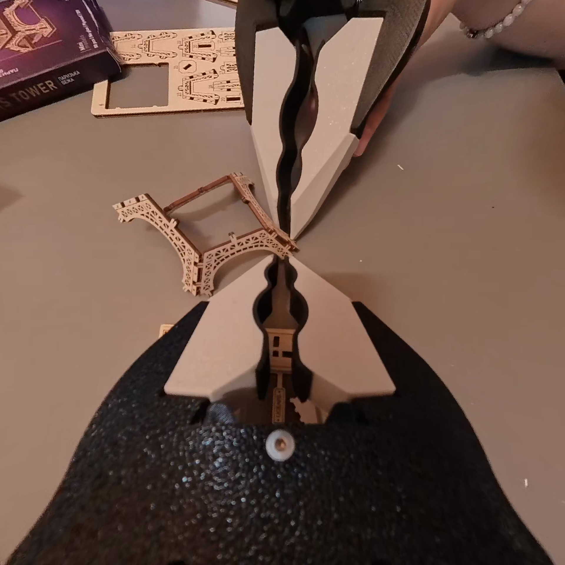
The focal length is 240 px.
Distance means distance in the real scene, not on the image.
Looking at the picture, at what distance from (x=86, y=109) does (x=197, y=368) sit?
23.4 cm

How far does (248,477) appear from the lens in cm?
4.5

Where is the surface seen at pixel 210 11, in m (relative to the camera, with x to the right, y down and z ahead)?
(-0.066, -0.250, 0.218)

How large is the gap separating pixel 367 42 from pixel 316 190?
6.2 centimetres

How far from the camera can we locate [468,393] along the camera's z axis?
0.139 m

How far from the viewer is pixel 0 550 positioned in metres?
0.113

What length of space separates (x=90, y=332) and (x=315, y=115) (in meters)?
0.175

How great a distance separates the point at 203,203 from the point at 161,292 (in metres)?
0.068

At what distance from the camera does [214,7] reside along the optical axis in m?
0.219

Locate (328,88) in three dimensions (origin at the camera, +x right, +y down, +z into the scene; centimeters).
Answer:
(2.2, -9.1, 11.2)

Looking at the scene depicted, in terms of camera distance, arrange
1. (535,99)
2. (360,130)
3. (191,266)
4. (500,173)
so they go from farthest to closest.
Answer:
1. (535,99)
2. (500,173)
3. (191,266)
4. (360,130)

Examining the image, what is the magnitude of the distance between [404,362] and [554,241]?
187mm

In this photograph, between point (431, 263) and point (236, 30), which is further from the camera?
point (431, 263)

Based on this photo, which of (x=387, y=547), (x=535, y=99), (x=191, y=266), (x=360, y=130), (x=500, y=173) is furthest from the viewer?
(x=535, y=99)

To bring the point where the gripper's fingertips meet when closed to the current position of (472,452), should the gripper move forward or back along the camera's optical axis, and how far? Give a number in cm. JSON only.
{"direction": "back", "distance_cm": 10.0}

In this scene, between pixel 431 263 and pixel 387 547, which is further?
pixel 431 263

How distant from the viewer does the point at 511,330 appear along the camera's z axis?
0.149m

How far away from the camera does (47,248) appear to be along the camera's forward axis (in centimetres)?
15.4

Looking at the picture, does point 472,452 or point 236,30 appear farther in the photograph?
point 236,30

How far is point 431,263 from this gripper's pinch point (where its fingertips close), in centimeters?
10.1

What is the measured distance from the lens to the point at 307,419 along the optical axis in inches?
5.11

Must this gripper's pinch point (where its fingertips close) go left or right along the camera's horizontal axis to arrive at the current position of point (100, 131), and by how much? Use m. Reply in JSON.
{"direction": "left", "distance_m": 0.138}

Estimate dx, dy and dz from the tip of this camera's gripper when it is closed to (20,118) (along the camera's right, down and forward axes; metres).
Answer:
(-0.199, -0.110, 0.027)

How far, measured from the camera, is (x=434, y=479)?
0.045 metres

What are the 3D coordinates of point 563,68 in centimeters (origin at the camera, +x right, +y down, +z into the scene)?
(25.5, -19.4, 21.5)

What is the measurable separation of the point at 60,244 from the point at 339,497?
0.662 ft

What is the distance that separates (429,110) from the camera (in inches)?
7.67
